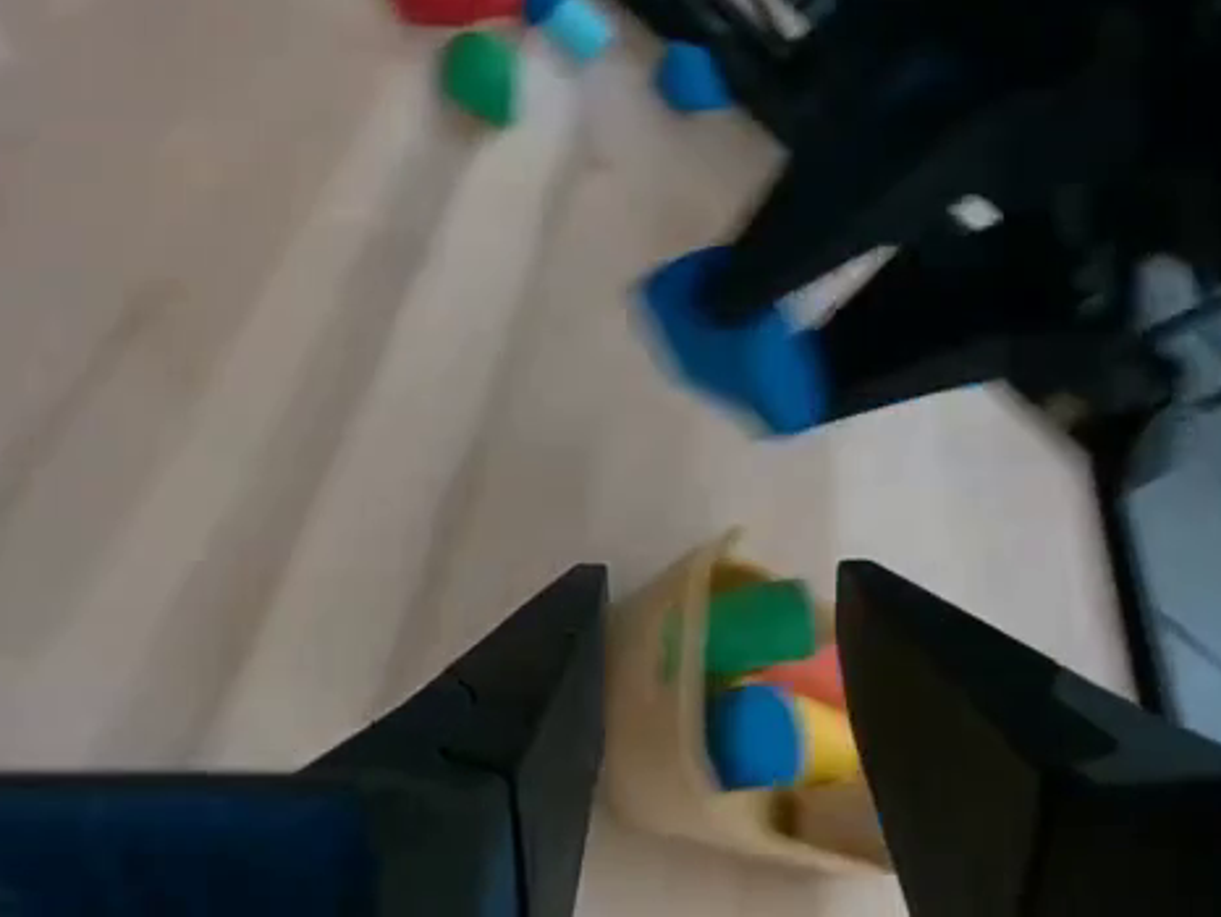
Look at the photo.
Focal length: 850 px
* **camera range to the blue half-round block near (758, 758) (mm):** 251
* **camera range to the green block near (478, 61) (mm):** 375
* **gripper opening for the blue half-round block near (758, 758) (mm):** 28
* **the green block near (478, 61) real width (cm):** 3.2
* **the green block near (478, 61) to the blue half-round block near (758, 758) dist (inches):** 12.2
